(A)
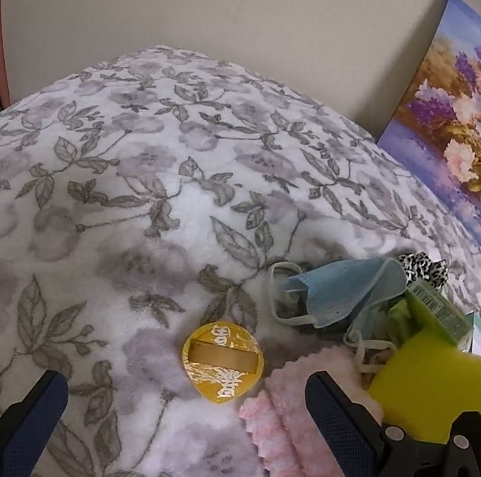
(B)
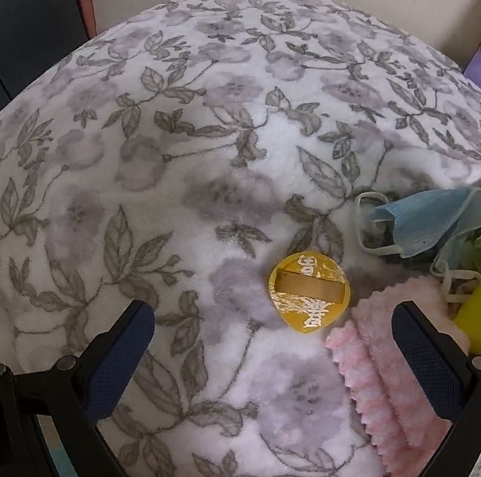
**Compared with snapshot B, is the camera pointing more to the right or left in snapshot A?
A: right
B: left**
A

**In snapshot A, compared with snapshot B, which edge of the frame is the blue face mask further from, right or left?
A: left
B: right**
B

